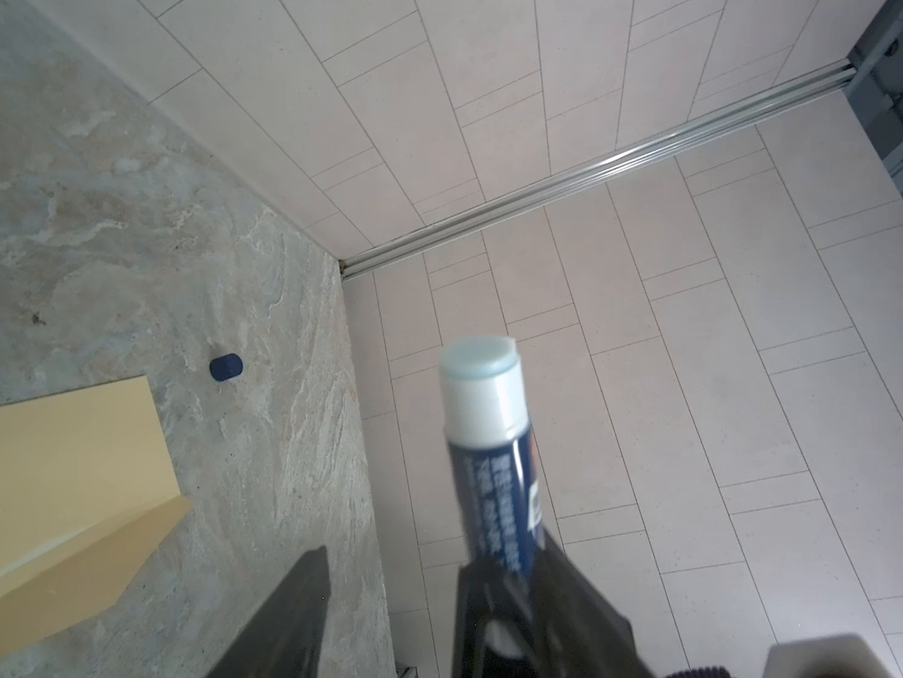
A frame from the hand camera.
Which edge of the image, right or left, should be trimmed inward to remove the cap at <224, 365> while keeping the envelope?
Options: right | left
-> right
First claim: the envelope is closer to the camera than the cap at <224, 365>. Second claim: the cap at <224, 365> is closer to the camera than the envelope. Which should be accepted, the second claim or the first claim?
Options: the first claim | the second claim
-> the first claim
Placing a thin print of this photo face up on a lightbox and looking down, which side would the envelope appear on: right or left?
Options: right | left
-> left
